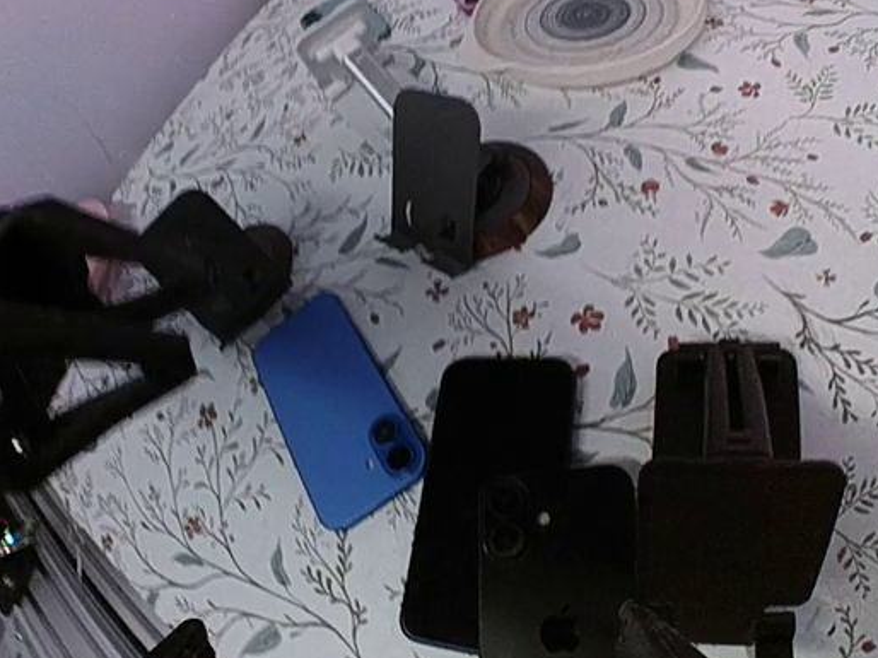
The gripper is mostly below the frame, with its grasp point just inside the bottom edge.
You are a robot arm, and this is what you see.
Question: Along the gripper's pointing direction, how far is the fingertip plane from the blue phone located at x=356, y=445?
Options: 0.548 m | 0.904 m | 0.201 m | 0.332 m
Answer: 0.201 m

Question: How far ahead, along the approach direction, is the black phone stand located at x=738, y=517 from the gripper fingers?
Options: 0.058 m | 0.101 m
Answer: 0.058 m

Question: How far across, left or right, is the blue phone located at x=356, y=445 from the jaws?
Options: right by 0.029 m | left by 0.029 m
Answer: left by 0.029 m

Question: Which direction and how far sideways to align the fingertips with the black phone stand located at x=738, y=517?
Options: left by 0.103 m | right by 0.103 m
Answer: right by 0.103 m

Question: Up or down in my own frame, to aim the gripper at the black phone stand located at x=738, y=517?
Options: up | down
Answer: down

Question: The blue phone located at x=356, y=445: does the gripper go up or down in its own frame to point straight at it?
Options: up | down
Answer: down

